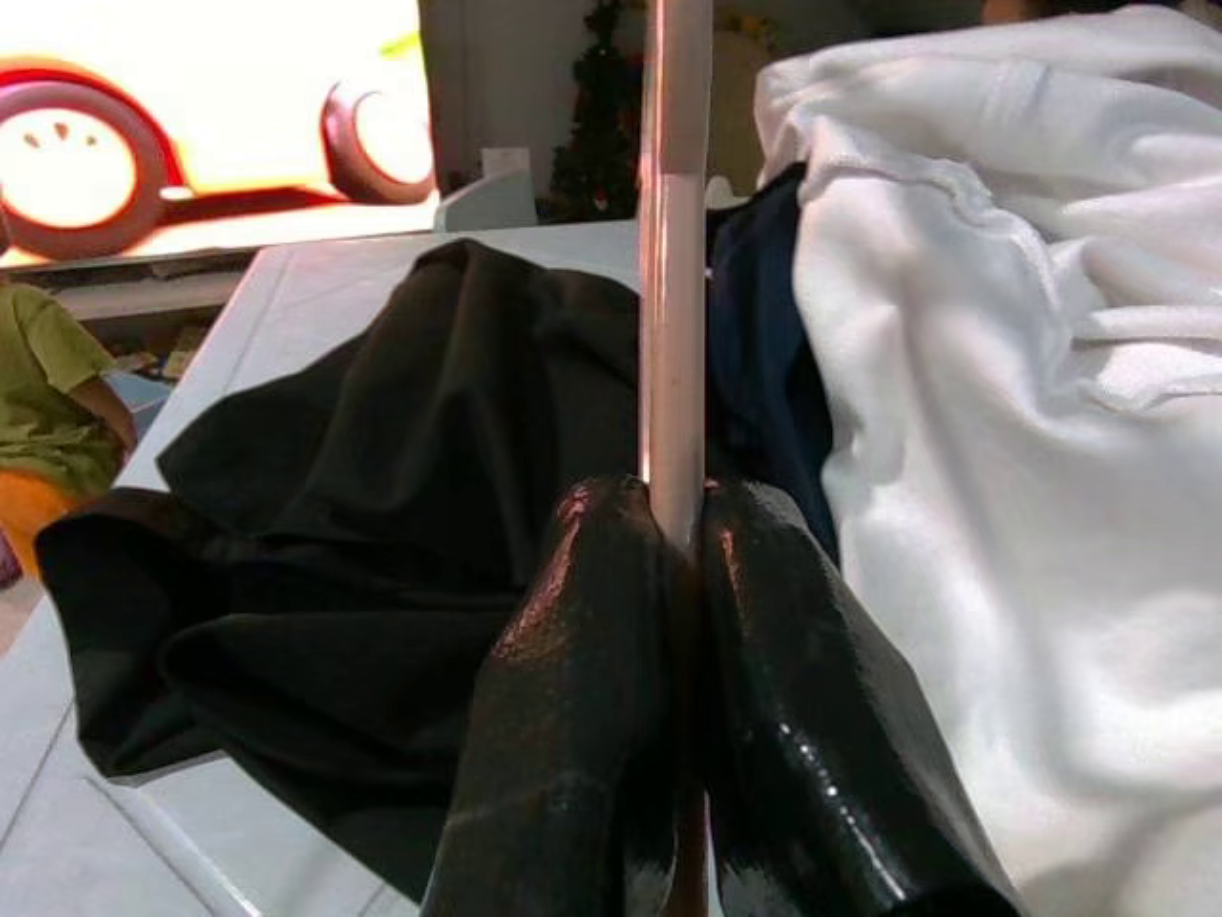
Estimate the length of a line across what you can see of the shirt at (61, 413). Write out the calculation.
Actual span ≈ 26.1 cm
Edge pixels: (61, 306), (61, 486)
Apparent span = 486 − 306 = 180 px
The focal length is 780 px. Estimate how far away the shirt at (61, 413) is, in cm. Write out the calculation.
Distance from the camera = focal length × actual span / apparent span = 780 × 26.1 / 180 = 113.1 cm
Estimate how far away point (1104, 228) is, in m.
0.220
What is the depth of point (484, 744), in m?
0.059
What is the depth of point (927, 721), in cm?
6.2
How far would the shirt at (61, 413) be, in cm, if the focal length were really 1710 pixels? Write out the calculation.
Distance from the camera = focal length × actual span / apparent span = 1710 × 26.1 / 180 = 247.9 cm
